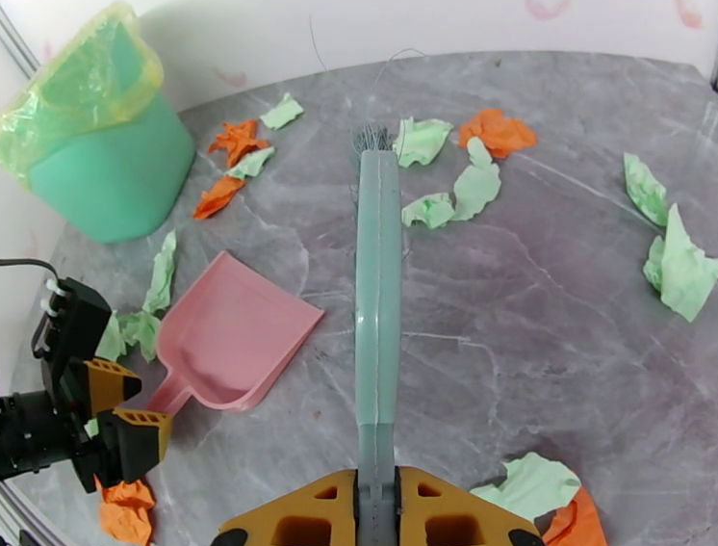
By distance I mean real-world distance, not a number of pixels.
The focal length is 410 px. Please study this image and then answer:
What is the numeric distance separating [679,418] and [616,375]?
68 mm

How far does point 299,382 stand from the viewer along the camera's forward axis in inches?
12.69

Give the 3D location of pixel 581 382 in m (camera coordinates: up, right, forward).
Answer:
(-0.079, 0.162, 0.254)

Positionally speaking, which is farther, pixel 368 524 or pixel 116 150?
pixel 116 150

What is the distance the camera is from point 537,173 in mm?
356

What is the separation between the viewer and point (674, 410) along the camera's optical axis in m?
0.215

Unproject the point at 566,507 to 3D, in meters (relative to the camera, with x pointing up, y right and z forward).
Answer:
(-0.143, 0.126, 0.191)

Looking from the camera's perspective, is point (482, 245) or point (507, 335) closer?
point (507, 335)

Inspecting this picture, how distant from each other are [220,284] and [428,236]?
0.210m

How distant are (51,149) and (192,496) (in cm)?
37.3

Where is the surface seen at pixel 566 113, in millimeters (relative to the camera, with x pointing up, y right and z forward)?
(181, 231, 385)

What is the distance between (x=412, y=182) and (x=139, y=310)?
0.340 metres

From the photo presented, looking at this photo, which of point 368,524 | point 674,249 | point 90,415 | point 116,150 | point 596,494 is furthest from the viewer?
point 116,150

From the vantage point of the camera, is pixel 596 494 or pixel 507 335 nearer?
pixel 596 494

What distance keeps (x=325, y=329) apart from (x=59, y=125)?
0.345 metres

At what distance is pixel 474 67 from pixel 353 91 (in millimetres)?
166

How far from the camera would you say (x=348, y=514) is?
0.224ft

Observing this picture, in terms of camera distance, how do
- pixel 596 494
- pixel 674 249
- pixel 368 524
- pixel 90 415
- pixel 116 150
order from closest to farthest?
pixel 368 524 < pixel 596 494 < pixel 674 249 < pixel 90 415 < pixel 116 150

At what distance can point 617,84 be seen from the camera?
0.390 metres

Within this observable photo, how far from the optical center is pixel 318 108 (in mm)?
510

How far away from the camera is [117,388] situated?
0.988 ft

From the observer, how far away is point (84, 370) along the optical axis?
26.9cm

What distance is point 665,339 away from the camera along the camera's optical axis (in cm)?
24.4
